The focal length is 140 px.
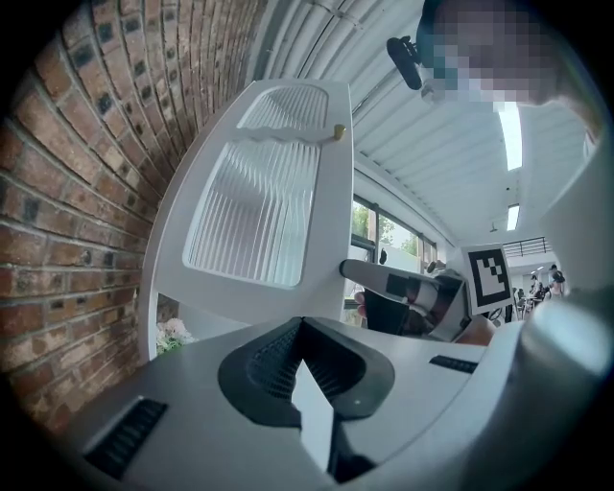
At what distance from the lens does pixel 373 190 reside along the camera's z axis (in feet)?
6.312

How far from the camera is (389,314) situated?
163 millimetres

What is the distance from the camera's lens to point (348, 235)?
183 millimetres

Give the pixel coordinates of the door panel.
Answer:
[259,202]

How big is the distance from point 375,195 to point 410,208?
865 millimetres

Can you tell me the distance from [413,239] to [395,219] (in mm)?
799

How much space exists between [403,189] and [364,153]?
94.9cm

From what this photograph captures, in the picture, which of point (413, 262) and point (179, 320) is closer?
point (179, 320)

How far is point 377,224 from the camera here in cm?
216.4

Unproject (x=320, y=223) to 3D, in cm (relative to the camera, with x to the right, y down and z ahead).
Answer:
(1.9, -2.7, 18.7)

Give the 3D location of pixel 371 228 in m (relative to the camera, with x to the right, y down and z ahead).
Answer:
(1.046, -0.252, 2.178)

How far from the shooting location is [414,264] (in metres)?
2.706

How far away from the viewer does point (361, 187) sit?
1.916 m

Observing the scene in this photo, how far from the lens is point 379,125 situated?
119.2 centimetres

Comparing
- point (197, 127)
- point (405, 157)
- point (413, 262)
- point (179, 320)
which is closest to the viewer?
point (179, 320)

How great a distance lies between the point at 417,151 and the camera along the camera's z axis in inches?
53.63

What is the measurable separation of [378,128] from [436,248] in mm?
3824

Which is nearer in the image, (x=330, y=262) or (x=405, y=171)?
(x=330, y=262)
